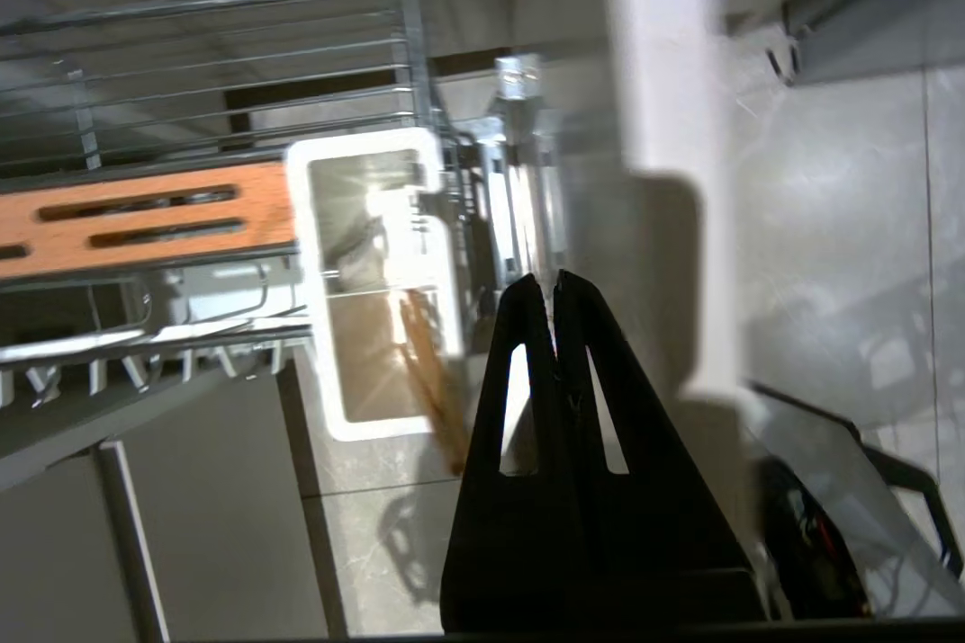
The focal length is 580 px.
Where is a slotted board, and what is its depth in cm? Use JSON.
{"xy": [31, 232], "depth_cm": 34.0}
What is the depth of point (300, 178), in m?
0.321
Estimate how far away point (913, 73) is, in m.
0.804
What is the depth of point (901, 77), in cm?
80.6
